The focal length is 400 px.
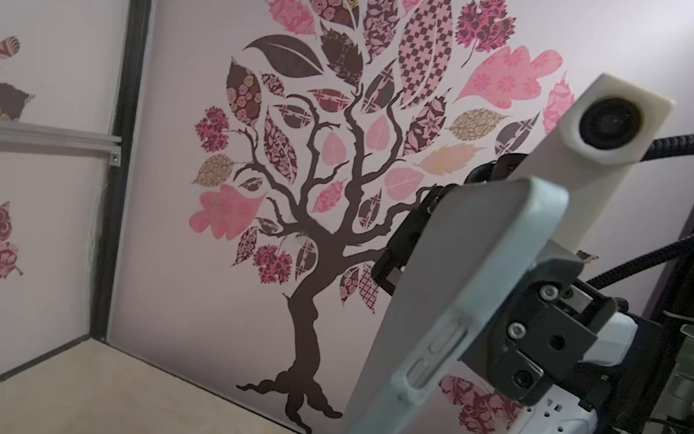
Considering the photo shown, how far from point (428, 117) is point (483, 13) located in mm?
165

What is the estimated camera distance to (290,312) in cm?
79.8

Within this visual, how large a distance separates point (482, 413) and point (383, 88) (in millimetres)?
577

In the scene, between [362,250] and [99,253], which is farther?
[99,253]

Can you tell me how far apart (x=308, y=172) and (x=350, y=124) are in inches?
4.42

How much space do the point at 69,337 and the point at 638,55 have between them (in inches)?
45.39

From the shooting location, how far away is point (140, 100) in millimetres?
823

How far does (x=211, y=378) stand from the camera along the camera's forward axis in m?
0.835

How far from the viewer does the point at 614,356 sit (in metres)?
0.483

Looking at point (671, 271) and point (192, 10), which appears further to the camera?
point (192, 10)

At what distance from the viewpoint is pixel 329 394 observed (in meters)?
0.797

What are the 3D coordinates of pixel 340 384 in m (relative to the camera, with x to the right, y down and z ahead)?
(-0.017, 0.318, 0.793)

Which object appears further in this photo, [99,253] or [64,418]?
[99,253]

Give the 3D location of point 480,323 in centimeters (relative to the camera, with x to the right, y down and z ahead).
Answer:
(3.4, 2.7, 11.1)

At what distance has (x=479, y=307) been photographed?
11.1 cm

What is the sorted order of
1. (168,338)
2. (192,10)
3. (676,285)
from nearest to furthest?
1. (676,285)
2. (192,10)
3. (168,338)

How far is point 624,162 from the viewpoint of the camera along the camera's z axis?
0.678 feet

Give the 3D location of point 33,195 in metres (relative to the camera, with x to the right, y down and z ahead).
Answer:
(-0.591, -0.041, 0.652)

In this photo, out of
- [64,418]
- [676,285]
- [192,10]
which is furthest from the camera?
[192,10]

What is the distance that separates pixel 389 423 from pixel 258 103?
751 mm

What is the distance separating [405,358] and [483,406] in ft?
2.443

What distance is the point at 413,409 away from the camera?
0.350 ft

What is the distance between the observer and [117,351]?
0.780 m
